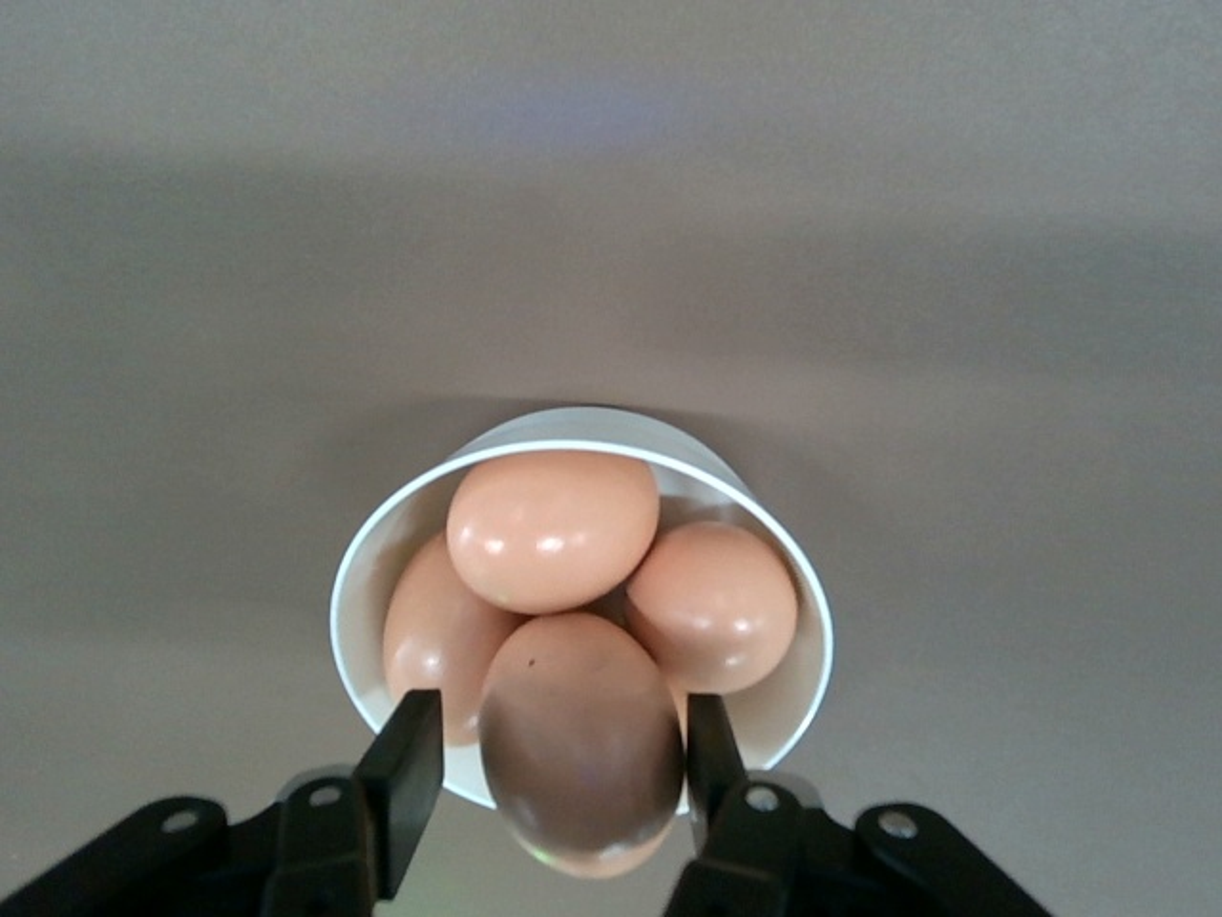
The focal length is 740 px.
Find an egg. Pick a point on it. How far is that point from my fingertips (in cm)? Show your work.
Where the fingertips would meet: pixel (567, 730), depth ≈ 16.4 cm
Egg: pixel (581, 734), depth ≈ 14.0 cm
Forward = object depth - fingertip depth = 14.0 - 16.4 = -2.4 cm
Right of the fingertips ≈ 0.4 cm
Down from the fingertips ≈ -0.8 cm
Total distance = √(forward² + right² + down²) = √((-2.4)² + 0.4² + (-0.8)²) = 2.6 cm
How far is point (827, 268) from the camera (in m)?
0.176
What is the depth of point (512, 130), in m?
0.166
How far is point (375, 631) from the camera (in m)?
0.190
